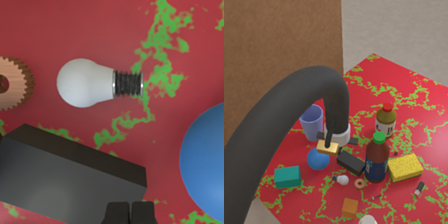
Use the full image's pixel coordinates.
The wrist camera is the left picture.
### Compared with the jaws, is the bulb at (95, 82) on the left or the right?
The answer is left.

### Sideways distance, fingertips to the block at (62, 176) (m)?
My estimate is 0.041 m to the left.

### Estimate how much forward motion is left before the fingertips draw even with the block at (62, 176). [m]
Close to 0.043 m.

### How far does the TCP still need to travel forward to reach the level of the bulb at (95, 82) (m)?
Roughly 0.051 m ahead of the tips.

